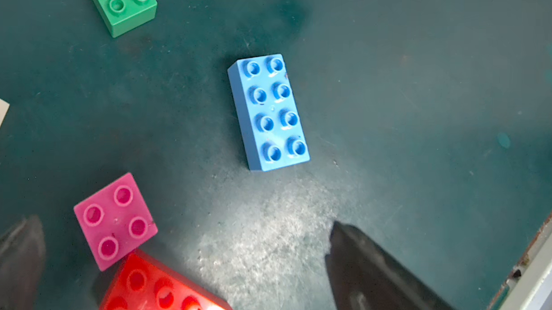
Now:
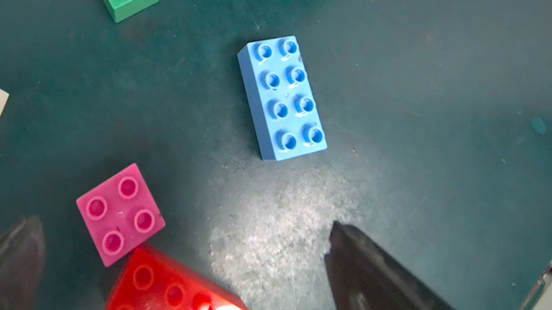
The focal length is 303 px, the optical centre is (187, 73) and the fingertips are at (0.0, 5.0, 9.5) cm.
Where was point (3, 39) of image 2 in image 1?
[4, 51]
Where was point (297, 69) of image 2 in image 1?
[283, 85]
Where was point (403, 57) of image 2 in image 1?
[381, 75]
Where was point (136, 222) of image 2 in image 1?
[130, 228]
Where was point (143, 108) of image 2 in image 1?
[138, 120]
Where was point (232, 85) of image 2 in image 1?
[222, 99]
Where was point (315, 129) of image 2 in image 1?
[299, 142]
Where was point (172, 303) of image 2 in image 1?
[163, 306]
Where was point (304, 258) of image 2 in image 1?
[287, 263]
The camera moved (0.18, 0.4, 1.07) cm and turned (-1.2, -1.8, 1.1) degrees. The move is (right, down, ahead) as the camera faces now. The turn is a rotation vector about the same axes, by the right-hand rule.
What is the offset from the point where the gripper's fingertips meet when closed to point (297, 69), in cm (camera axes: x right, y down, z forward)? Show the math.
In image 1: (283, 85)
Lens distortion: small
Corrected for the turn = (283, 85) rotated by (1.2, 1.8, -1.1) degrees = (294, 77)
Shift in y = 77 − 69 = 8 px, too small to triangulate
Estimated depth ≈ 16.9 cm
Right of the camera = (x − centre x) × depth ÷ focal length = (297 − 187) × 16.9 ÷ 303 = 6.1 cm
Down from the camera = (y − centre y) × depth ÷ focal length = (69 − 73) × 16.9 ÷ 303 = -0.2 cm
From the fingertips = (right, down, depth) − fingertips = (6.1, -0.2, 16.9) − (0.0, 5.0, 9.5) = (6.1, -5.2, 7.4) cm
Between the fingers? no
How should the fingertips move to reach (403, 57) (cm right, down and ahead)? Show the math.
In image 1: (381, 75)
Lens distortion: small
Corrected for the turn = (381, 75) rotated by (1.2, 1.8, -1.1) degrees = (395, 65)
Shift in x = 395 − 403 = -8 px, too small to triangulate
Estimated depth ≈ 20.6 cm
Right of the camera = (x − centre x) × depth ÷ focal length = (403 − 187) × 20.6 ÷ 303 = 14.7 cm
Down from the camera = (y − centre y) × depth ÷ focal length = (57 − 73) × 20.6 ÷ 303 = -1.1 cm
From the fingertips = (right, down, depth) − fingertips = (14.7, -1.1, 20.6) − (0.0, 5.0, 9.5) = (14.7, -6.1, 11.1) cm
Between the fingers? no
